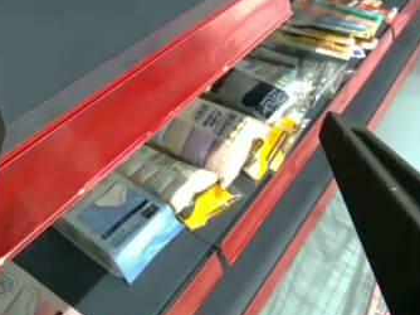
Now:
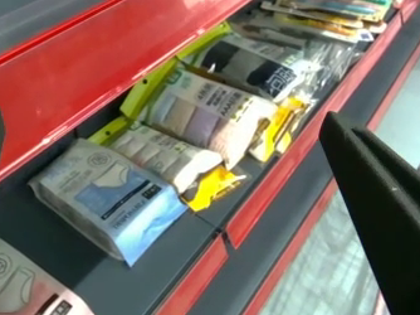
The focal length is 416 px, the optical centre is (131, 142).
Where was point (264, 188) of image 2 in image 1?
[260, 202]
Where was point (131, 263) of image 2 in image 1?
[130, 281]
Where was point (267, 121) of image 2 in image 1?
[260, 141]
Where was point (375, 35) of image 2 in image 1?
[367, 52]
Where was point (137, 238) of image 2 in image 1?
[136, 257]
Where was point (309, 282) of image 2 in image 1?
[303, 290]
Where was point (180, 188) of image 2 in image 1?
[177, 207]
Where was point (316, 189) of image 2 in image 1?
[310, 200]
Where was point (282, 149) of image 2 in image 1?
[275, 167]
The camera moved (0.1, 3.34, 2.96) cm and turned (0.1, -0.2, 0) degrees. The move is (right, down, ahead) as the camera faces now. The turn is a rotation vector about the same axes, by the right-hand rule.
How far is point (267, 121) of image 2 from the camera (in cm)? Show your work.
Same point in image 1: (260, 141)
Lens distortion: small
Corrected for the turn = (260, 141) rotated by (-0.1, 0.2, 0) degrees = (262, 142)
Parallax in y = 142 - 121 = 21 px
Pixels from centre = 142 - 142 = 0 px
Depth = (focal length · move down - pixels from centre · move ahead) / parallax = (416 · 3.34 - 0 · 2.96) / 21 = (1389.44 - 0) / 21 = 1389.44 / 21 = 66.2 cm
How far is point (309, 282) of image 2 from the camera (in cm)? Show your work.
Same point in image 1: (303, 290)
Lens distortion: small
Corrected for the turn = (303, 290) rotated by (-0.1, 0.2, 0) degrees = (305, 291)
Parallax in y = 291 - 282 = 9 px, too small to triangulate
Depth by eye ≈ 106.1 cm
